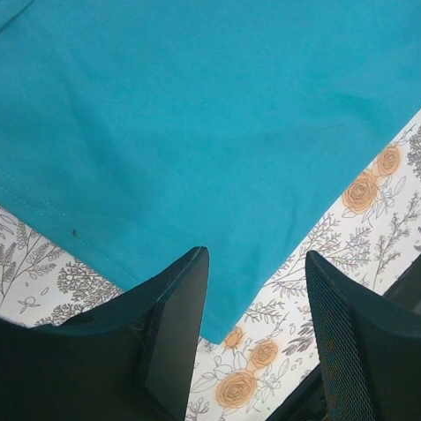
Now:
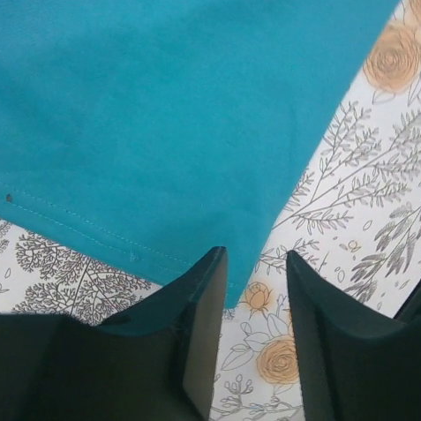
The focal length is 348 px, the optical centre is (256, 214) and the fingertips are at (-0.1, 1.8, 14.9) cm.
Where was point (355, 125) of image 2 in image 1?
[328, 229]
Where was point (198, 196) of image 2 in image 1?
[216, 257]
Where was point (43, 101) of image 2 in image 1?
[128, 168]
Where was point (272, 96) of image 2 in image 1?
[285, 199]
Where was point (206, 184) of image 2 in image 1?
[225, 249]
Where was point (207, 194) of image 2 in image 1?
[224, 257]
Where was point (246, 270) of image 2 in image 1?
[236, 317]
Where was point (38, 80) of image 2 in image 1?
[131, 153]
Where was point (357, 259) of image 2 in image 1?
[305, 320]
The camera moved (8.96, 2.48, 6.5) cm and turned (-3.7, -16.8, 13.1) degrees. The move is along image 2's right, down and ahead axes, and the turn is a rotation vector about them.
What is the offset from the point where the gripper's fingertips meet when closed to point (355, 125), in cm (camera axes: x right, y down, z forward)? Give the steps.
Match in image 1: (328, 229)
Lens distortion: small
Without the rotation = (328, 229) rotated by (3.7, 16.8, -13.1) degrees = (443, 176)
Shift in x = 443 − 355 = 88 px
Pixels from centre = 443 − 256 = 187 px
Depth = (focal length × move right − pixels from centre × move ahead) / shift = (348 × 8.96 − 187 × 6.5) / 88 = (3118.08 − 1215.5) / 88 = 1902.58 / 88 = 21.6 cm
Right of the camera = (x − centre x) × depth / focal length = (355 − 256) × 21.6 / 348 = 6.1 cm
Down from the camera = (y − centre y) × depth / focal length = (125 − 214) × 21.6 / 348 = -5.5 cm
From the fingertips = (right, down, depth) − fingertips = (6.1, -5.5, 21.6) − (-0.1, 1.8, 14.9) = (6.2, -7.3, 6.7) cm
Would closing now pinch that exact spot? no
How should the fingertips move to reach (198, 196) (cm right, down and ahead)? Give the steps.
Match in image 1: (216, 257)
Lens distortion: small
Without the rotation = (216, 257) rotated by (3.7, 16.8, -13.1) degrees = (326, 231)
Shift in x = 326 − 198 = 128 px
Pixels from centre = 326 − 256 = 70 px
Depth = (focal length × move right − pixels from centre × move ahead) / shift = (348 × 8.96 − 70 × 6.5) / 128 = (3118.08 − 455) / 128 = 2663.08 / 128 = 20.8 cm
Right of the camera = (x − centre x) × depth / focal length = (198 − 256) × 20.8 / 348 = -3.5 cm
Down from the camera = (y − centre y) × depth / focal length = (196 − 214) × 20.8 / 348 = -1.1 cm
From the fingertips = (right, down, depth) − fingertips = (-3.5, -1.1, 20.8) − (-0.1, 1.8, 14.9) = (-3.4, -2.9, 5.9) cm
Would closing now pinch that exact spot? no
